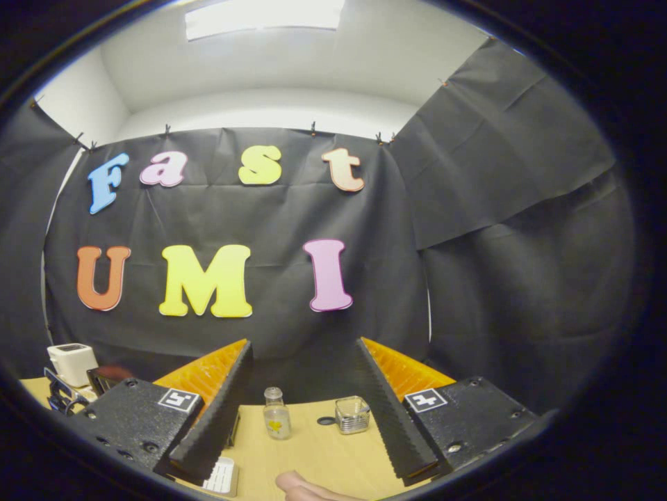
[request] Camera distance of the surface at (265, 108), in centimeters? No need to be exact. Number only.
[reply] 121
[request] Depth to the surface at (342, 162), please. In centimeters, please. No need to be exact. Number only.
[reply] 101
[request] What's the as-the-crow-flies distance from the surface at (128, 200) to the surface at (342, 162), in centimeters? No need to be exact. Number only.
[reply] 101
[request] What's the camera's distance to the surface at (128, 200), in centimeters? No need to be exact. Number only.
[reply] 63
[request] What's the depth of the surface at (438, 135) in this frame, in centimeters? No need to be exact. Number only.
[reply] 79
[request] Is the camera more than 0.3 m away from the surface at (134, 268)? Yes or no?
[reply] yes
